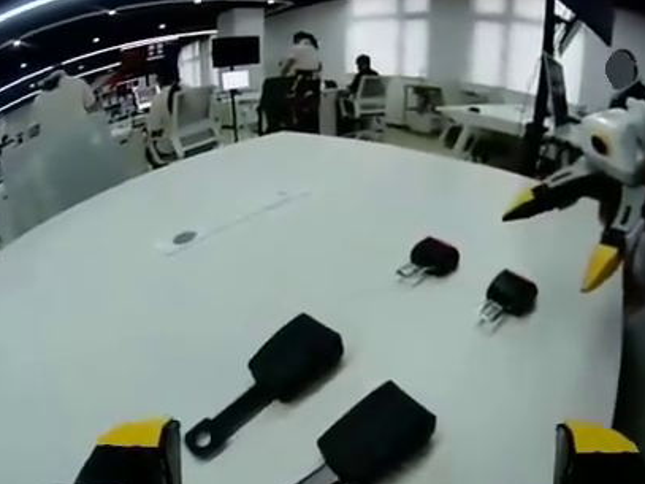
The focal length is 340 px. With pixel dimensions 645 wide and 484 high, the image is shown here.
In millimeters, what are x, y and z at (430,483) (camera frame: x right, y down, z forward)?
(69, 166, 178)

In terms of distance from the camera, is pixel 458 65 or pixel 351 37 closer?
pixel 458 65

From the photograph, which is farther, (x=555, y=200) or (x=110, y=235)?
(x=110, y=235)

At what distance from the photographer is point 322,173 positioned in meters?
0.741

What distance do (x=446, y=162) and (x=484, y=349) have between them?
0.642 m

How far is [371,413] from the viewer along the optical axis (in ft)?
0.678

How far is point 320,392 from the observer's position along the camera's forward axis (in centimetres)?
25.7

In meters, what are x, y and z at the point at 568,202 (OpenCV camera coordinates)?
(0.266, -0.048, 0.294)

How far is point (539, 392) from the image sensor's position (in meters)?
0.225

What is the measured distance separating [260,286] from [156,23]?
7.317 m

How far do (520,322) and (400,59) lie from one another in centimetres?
565.6

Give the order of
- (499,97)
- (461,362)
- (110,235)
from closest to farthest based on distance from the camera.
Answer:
(461,362) → (110,235) → (499,97)

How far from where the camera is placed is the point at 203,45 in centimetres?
587.4

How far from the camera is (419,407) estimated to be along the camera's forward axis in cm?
20.8

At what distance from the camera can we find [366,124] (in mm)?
4737

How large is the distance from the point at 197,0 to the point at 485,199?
6.479m

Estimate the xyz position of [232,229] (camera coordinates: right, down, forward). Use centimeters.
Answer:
(-14.4, -2.1, 51.9)

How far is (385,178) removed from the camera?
698 mm

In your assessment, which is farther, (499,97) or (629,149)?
(499,97)

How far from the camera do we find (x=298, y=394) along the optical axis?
0.257 metres

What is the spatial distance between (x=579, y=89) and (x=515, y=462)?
195.63 inches

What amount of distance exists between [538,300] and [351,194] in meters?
0.390

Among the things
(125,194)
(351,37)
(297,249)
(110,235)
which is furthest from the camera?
(351,37)
